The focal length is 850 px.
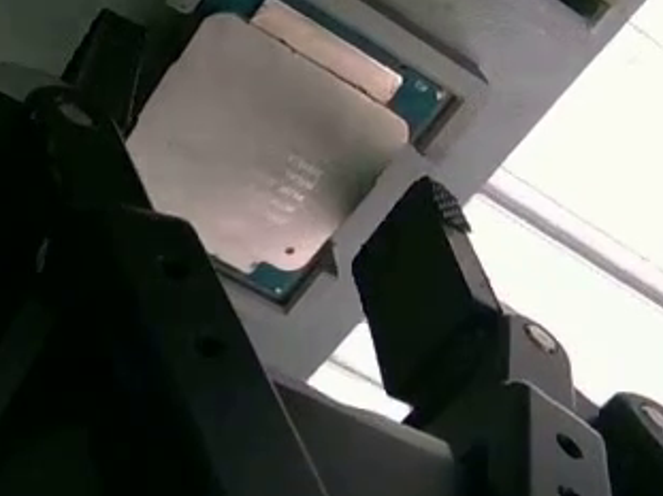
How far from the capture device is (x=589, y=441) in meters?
0.104

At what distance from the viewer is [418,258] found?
142mm

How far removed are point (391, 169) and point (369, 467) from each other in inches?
3.48

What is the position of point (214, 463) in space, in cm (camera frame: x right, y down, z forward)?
(-0.9, 1.7, 6.8)

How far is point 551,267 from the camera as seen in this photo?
19.7cm

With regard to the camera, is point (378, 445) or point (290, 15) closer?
point (378, 445)

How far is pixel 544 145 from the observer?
0.589ft

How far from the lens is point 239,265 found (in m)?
0.164

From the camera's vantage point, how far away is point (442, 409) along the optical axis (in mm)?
115

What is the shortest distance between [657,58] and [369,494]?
0.402ft

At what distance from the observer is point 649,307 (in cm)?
20.7

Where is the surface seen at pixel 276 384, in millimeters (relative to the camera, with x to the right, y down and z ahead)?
(-6, 14, 89)

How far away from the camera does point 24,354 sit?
0.095m

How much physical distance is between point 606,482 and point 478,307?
0.034 m

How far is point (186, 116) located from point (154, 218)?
5.4 centimetres

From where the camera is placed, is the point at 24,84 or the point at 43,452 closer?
the point at 43,452

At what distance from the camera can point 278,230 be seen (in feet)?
0.523

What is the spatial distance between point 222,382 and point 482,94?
0.092 m

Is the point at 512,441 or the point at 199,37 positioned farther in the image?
the point at 199,37

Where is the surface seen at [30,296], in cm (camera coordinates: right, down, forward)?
(-3.6, 0.6, 9.9)

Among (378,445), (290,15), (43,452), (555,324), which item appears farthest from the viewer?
(555,324)

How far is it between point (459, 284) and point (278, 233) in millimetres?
41

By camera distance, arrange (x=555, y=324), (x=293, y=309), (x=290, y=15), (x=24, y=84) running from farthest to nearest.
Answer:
1. (x=555, y=324)
2. (x=293, y=309)
3. (x=290, y=15)
4. (x=24, y=84)
